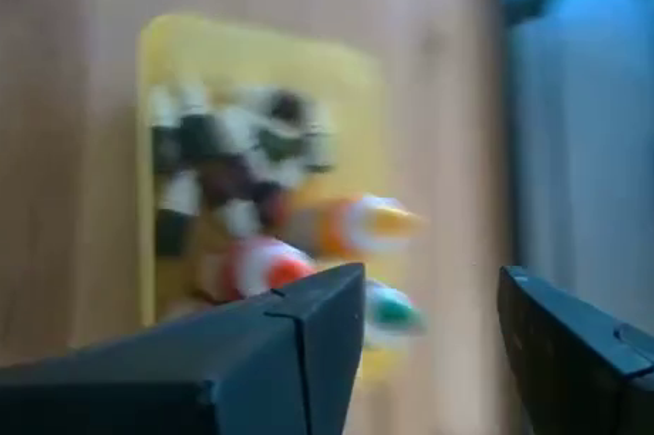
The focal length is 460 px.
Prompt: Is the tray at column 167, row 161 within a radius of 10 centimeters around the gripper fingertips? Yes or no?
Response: no

